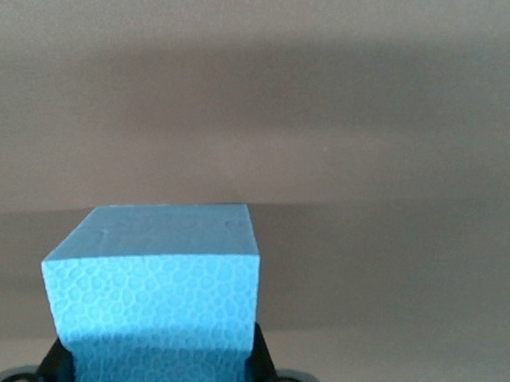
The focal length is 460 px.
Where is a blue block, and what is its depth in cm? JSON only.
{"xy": [153, 283], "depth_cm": 13.2}
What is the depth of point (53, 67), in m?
0.164
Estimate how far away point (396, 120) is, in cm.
17.4
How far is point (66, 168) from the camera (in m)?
0.177
